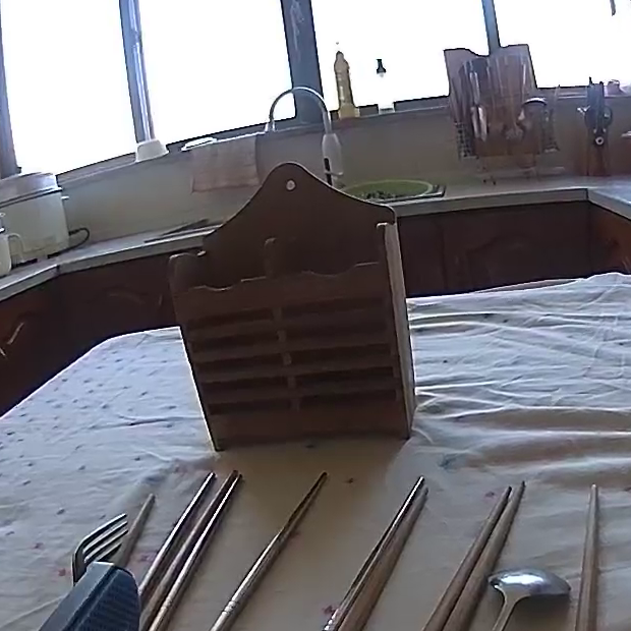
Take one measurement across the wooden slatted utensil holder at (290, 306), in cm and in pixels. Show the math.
Physical size: about 19.1 cm
Edges: (275, 169), (303, 438)
Apparent size = sqrt((303 - 275)^2 + (438 - 169)^2) = 270 px
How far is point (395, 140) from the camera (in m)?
1.864
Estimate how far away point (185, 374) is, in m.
0.602
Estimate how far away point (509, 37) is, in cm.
189.5
